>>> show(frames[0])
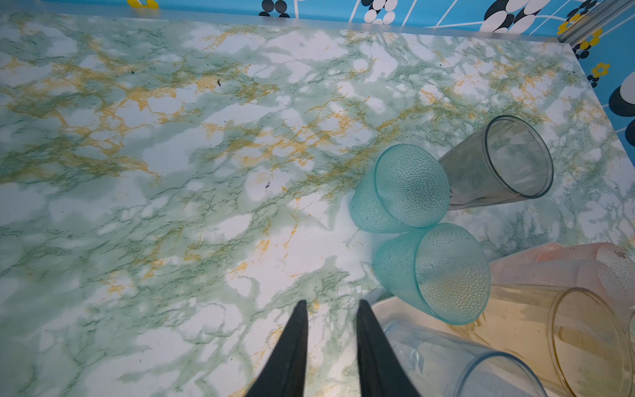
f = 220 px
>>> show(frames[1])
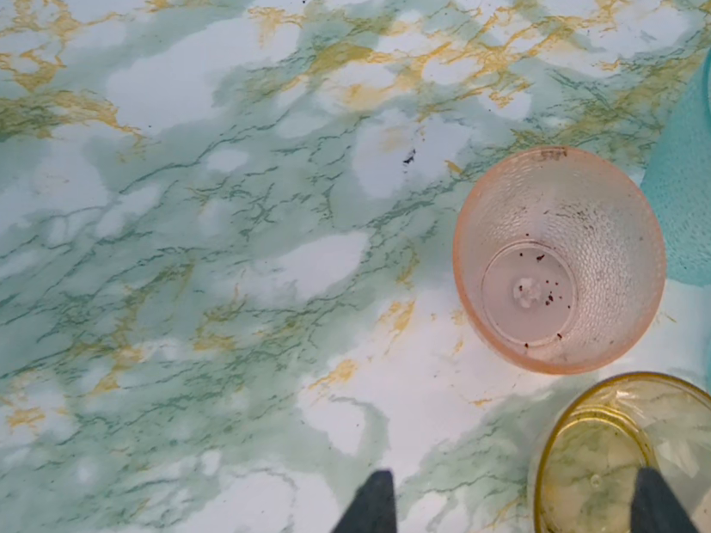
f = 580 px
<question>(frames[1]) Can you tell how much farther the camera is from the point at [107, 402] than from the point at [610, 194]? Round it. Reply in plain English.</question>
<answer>Along the optical axis, the point at [107, 402] is offset behind the point at [610, 194] by 3 in.</answer>
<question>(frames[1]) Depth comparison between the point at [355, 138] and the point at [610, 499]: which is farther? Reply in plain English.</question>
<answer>Between the point at [610, 499] and the point at [355, 138], the one that lies farther from the camera is the point at [355, 138].</answer>
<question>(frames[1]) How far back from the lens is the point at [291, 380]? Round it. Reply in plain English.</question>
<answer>The camera is separated from the point at [291, 380] by 11 in.</answer>
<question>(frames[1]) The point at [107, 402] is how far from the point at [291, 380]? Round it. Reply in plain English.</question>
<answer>The Euclidean distance from the point at [291, 380] to the point at [107, 402] measures 3 in.</answer>
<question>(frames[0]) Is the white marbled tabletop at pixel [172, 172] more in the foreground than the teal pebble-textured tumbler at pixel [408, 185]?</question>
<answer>no</answer>
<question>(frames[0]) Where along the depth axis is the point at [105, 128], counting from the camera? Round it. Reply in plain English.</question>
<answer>The camera sees the point at [105, 128] at a depth of 10 in.</answer>
